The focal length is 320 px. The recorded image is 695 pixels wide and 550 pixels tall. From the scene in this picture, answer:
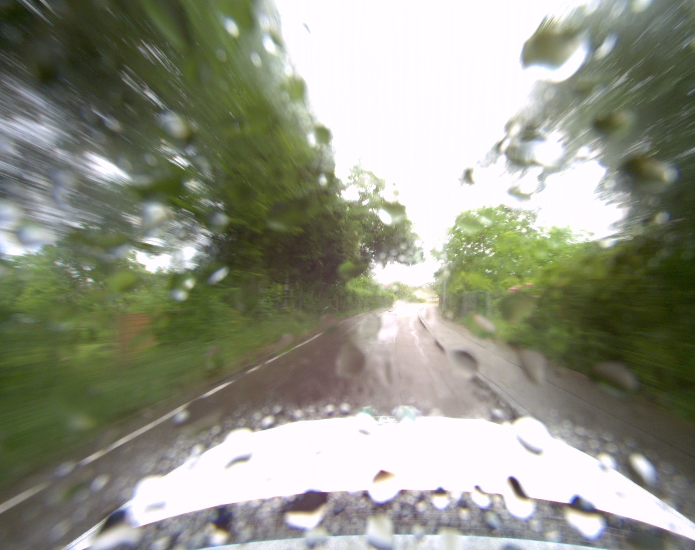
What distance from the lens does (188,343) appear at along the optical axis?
651 centimetres

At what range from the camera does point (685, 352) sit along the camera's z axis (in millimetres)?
3183

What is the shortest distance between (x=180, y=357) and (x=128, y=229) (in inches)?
81.4

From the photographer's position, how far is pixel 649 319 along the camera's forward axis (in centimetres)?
365

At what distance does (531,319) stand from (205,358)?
7.64 metres

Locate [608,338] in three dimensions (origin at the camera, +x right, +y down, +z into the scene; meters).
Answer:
(4.08, 0.97, 4.50)

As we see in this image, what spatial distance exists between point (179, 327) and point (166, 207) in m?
2.24

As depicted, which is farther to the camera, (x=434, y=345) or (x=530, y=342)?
(x=434, y=345)

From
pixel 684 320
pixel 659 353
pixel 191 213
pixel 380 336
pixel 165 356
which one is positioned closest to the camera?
pixel 684 320

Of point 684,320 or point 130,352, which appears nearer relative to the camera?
point 684,320

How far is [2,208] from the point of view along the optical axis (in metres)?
3.94

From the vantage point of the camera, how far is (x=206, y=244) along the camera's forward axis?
317 inches

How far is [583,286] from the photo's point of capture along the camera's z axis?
5.01 meters

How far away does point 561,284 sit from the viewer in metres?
5.53

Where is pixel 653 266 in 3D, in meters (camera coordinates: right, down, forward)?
(3.82, -0.11, 3.57)

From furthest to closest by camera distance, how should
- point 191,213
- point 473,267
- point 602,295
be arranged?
point 473,267 > point 191,213 > point 602,295

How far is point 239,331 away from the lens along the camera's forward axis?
7.43 metres

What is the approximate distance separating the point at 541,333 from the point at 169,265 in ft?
29.9

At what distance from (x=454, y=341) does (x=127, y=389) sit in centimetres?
770

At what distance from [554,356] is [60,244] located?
7955mm

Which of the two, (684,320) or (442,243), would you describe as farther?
(442,243)

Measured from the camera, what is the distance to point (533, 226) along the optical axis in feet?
14.0

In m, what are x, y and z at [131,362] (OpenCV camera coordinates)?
(-3.15, 1.30, 5.06)
